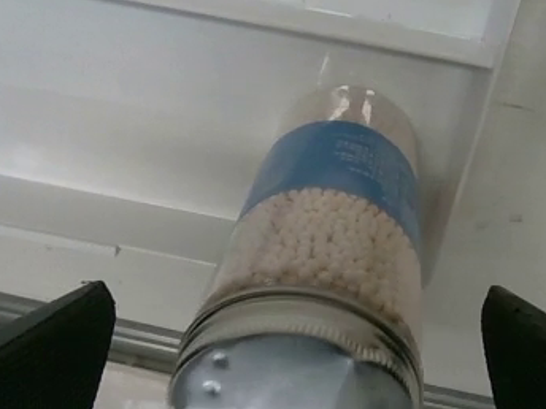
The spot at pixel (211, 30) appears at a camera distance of 25 cm.
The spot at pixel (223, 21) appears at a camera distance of 25 cm.
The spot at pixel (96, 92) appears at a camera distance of 27 cm.
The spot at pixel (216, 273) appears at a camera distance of 16 cm.
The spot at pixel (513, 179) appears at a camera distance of 26 cm.
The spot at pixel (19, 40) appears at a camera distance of 27 cm.
